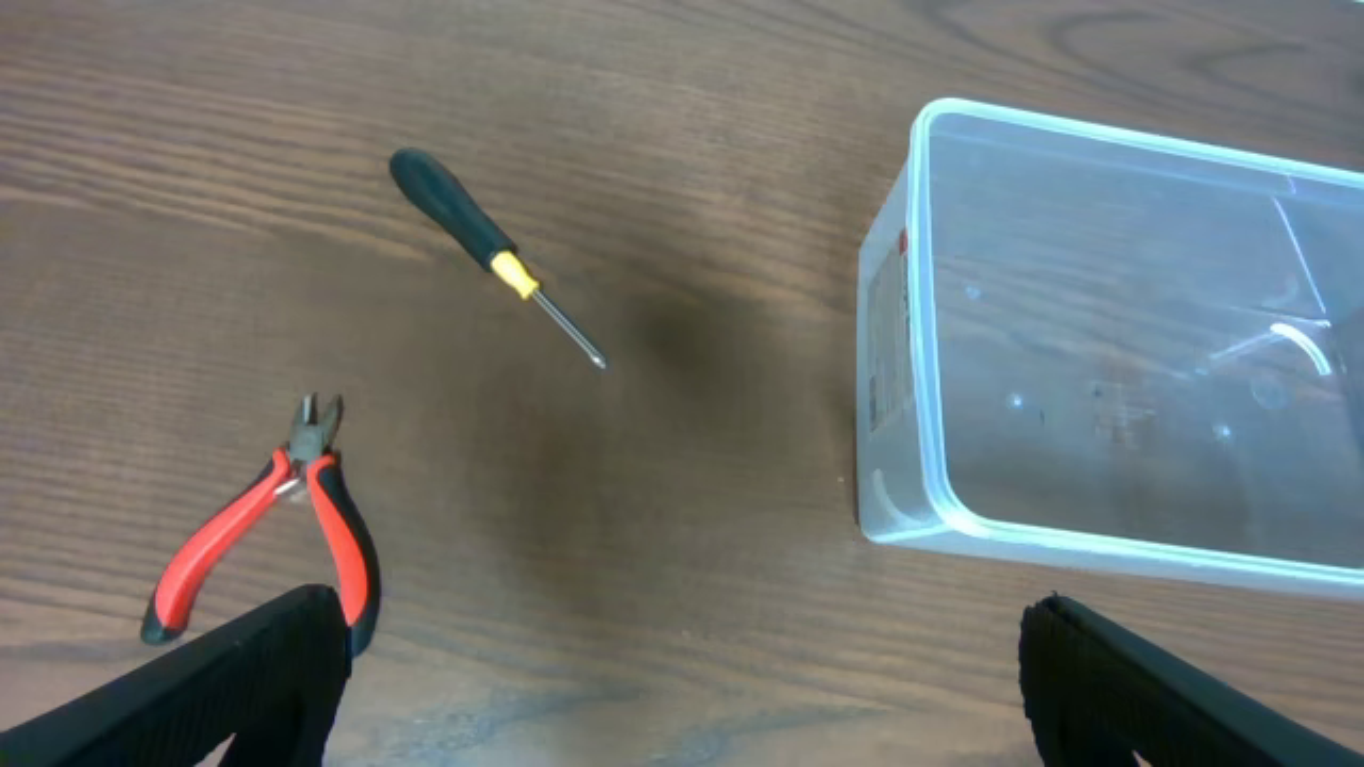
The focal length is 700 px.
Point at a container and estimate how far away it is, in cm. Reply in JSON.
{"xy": [1111, 269], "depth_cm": 39.1}
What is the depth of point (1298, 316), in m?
0.402
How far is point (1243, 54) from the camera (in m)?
0.487
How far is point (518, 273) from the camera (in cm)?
33.0
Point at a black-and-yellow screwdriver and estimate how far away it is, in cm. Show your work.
Location: (423, 177)
Opposite edges: (396, 153), (607, 364)
Size in pixels = √((607 − 396)² + (364 − 153)²) = 298 px
Actual size ≈ 15.4 cm
Distance = focal length × actual size ÷ size in pixels = 700 × 15.4 ÷ 298 = 36.2 cm
